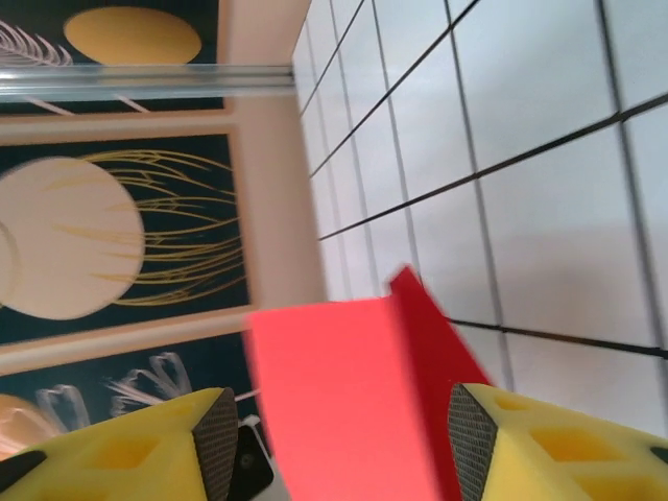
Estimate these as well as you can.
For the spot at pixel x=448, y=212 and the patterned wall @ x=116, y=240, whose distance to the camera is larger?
The patterned wall @ x=116, y=240
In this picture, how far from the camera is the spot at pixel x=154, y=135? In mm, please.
699 millimetres
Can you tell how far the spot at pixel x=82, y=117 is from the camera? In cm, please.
66.9 centimetres
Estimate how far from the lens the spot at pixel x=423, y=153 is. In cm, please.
32.5 centimetres
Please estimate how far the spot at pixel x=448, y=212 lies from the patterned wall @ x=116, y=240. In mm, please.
577 millimetres
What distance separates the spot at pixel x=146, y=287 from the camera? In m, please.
0.682 metres
